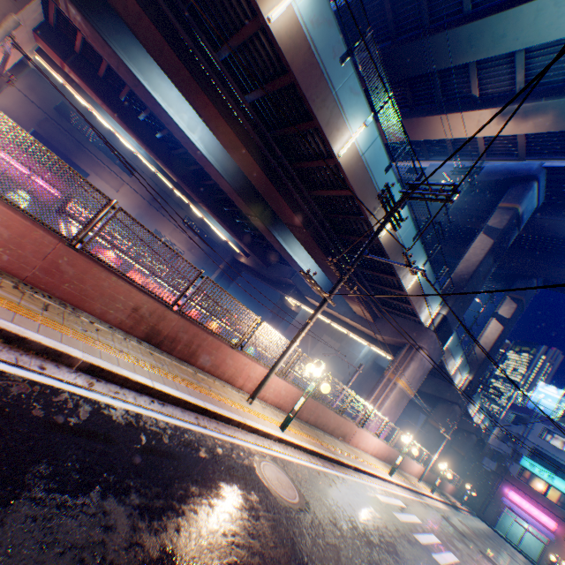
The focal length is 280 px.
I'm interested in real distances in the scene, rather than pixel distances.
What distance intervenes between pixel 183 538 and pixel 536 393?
55306 millimetres

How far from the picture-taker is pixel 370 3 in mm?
20531

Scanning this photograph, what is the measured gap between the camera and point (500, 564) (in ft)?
53.2

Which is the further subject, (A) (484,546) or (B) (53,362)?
(A) (484,546)

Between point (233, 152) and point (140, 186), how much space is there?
3675 centimetres

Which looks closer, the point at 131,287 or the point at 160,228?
the point at 131,287

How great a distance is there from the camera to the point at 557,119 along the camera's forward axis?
1744 cm

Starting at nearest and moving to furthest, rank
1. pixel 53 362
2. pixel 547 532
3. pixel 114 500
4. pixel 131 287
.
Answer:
pixel 114 500 → pixel 53 362 → pixel 131 287 → pixel 547 532

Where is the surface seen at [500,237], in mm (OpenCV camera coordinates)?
(17212, -3526, 22344)

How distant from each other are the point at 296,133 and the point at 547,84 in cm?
1781

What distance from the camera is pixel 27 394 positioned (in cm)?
345

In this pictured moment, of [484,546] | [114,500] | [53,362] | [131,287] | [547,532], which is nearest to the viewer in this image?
[114,500]

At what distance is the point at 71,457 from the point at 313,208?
14.6 metres

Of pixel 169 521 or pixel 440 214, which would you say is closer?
pixel 169 521

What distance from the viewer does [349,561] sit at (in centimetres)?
522

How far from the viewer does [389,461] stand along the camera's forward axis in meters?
18.9

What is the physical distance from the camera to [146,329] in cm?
695

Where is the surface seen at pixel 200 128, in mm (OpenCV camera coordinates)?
(-4774, -9006, 16516)

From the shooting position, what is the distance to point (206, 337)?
26.2 feet

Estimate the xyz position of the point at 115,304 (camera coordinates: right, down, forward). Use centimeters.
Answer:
(-377, 49, 637)

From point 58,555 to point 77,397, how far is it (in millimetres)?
2138

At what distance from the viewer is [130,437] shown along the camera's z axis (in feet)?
13.2

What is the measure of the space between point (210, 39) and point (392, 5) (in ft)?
55.7
